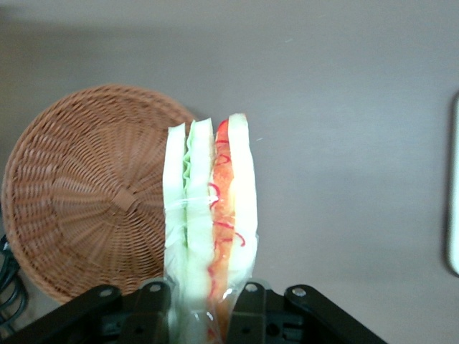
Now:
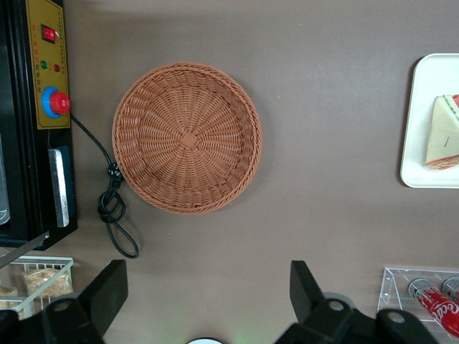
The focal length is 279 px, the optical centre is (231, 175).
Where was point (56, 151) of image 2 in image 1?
out of view
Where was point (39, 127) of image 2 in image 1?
out of view
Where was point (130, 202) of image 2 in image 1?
[35, 290]
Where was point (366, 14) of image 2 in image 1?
[382, 28]
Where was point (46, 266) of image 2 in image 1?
out of view
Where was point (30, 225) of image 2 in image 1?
out of view
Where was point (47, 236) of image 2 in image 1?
out of view
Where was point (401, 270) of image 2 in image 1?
out of view
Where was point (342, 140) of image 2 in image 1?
[355, 204]
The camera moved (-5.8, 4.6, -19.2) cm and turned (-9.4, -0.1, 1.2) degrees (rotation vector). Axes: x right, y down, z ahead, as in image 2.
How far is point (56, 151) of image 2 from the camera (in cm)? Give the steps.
Match in image 1: out of view, so can't triangulate
Estimated depth: about 50.3 cm
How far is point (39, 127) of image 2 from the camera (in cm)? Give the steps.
Match in image 1: out of view, so can't triangulate
Estimated depth: about 48.8 cm
